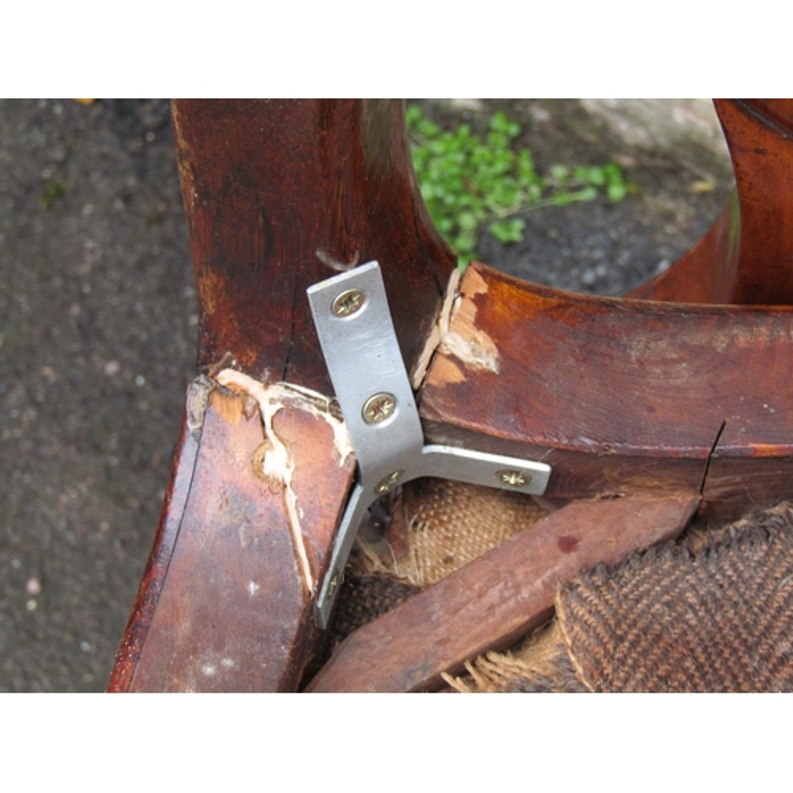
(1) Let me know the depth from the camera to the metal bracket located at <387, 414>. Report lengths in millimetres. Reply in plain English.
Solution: The range from the camera to the metal bracket located at <387, 414> is 362mm.
